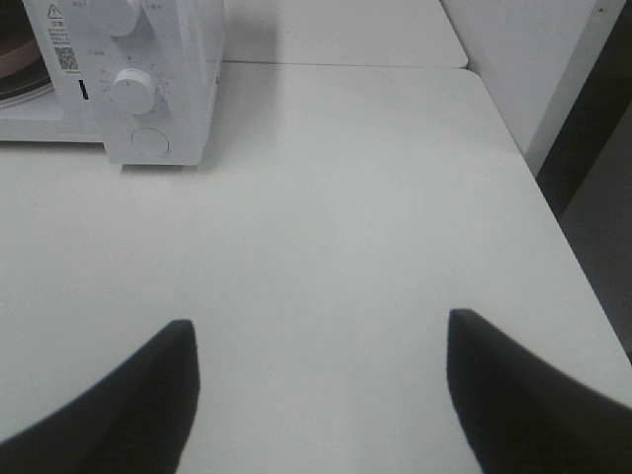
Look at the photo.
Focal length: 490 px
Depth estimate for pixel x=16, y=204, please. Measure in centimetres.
48.2
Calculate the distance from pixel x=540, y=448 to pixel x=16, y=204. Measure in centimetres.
52.4
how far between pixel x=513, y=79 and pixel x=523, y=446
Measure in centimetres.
60.9
